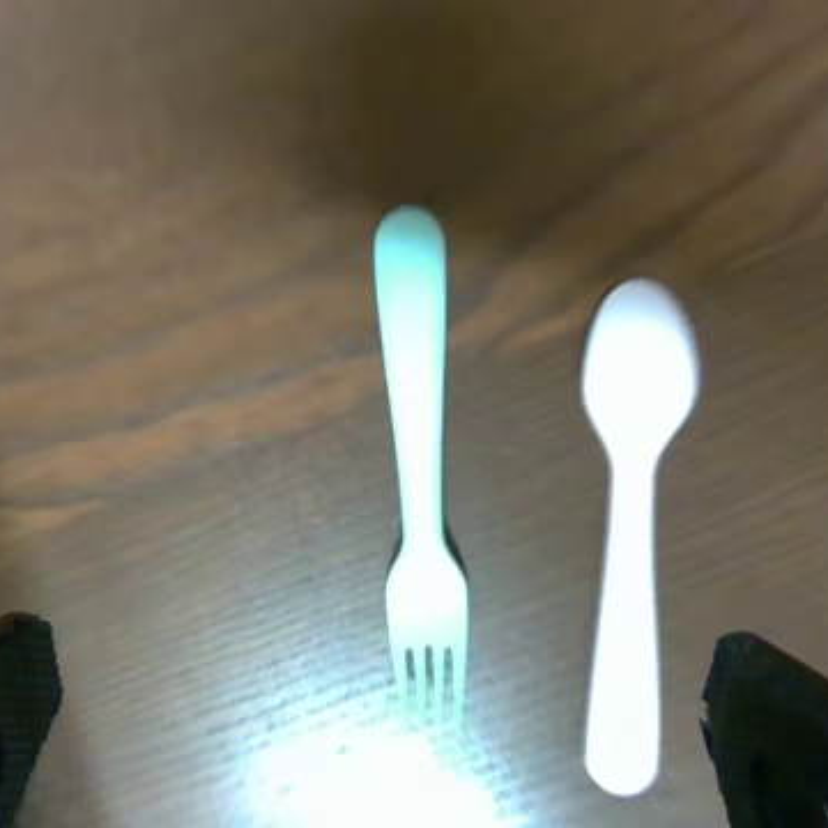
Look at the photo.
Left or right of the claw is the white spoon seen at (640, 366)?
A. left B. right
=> B
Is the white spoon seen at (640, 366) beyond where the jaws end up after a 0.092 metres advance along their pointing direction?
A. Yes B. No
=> A
